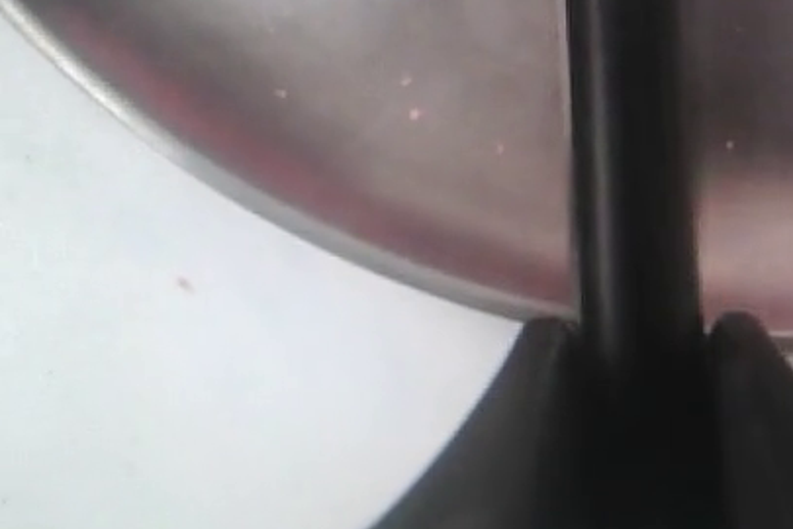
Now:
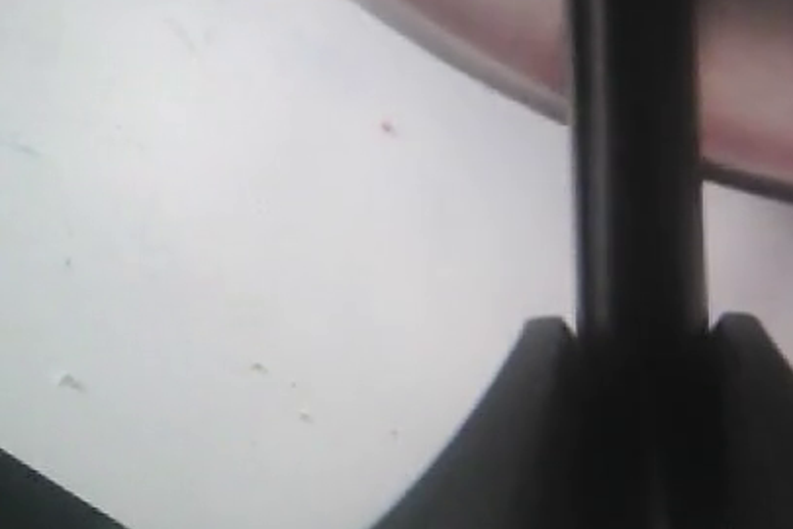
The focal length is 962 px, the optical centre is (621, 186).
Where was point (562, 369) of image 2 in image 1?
on the gripper
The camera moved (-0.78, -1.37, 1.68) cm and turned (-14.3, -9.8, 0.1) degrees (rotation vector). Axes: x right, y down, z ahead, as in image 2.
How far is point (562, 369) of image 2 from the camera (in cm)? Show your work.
Match in image 1: it moves with the camera, so can't triangulate
Depth by eye ≈ 10.0 cm
